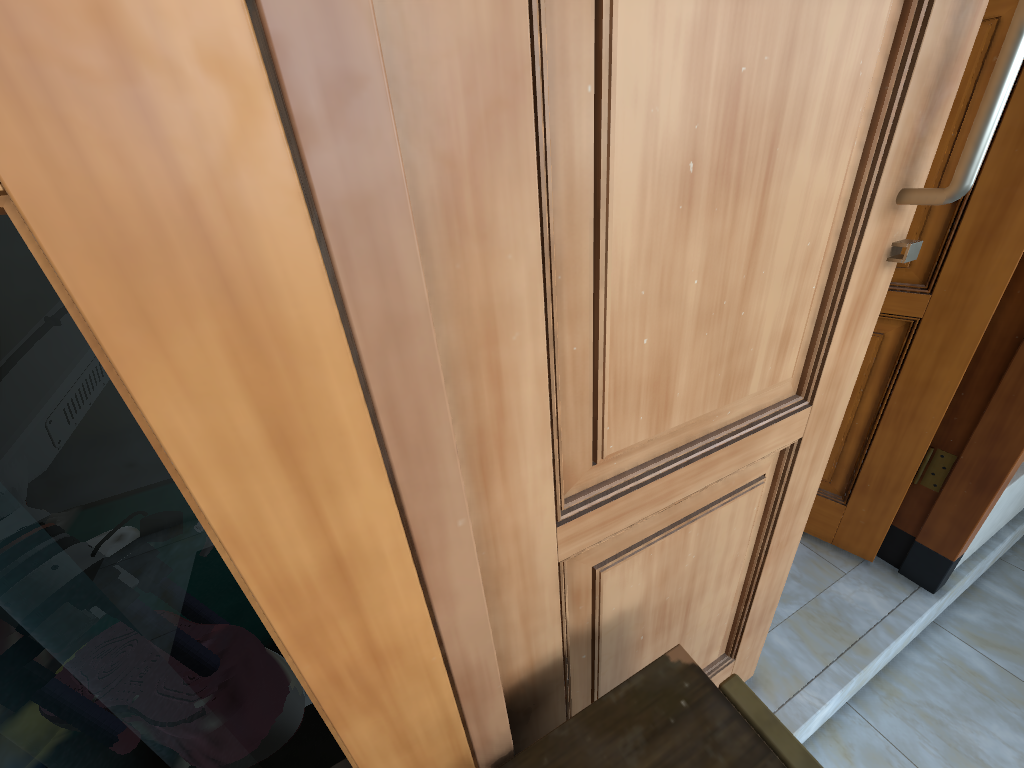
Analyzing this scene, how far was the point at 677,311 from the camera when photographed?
13.89 inches

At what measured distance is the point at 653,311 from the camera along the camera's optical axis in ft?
1.11

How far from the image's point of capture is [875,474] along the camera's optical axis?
1.04 m

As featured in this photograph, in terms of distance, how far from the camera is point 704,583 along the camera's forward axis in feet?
1.98

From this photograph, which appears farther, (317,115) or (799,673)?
(799,673)

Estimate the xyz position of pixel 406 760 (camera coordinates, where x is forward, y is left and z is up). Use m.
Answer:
(0.319, 0.083, -0.296)

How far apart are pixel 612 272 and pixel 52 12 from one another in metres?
0.28

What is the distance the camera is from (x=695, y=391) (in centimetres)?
40.9

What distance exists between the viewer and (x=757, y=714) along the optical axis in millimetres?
387

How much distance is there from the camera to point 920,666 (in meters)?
1.03

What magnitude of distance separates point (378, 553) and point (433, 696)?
15.8cm

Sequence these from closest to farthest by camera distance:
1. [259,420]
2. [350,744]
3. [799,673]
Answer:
1. [259,420]
2. [350,744]
3. [799,673]

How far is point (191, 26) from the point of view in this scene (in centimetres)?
12.0

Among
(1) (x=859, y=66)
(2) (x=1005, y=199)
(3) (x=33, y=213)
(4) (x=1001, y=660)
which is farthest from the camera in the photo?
(4) (x=1001, y=660)

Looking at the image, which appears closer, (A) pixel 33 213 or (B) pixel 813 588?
(A) pixel 33 213

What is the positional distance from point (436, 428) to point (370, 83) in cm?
14.6

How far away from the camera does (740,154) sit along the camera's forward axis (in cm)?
31.6

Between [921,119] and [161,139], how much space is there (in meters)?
0.61

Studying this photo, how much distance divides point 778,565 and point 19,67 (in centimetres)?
93.7

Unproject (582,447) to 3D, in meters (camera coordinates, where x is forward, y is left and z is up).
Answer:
(0.379, -0.066, -0.059)

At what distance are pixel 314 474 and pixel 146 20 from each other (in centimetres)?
16.6

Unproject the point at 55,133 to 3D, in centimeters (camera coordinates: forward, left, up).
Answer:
(11.7, 13.1, 7.2)

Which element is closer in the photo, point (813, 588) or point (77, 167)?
point (77, 167)
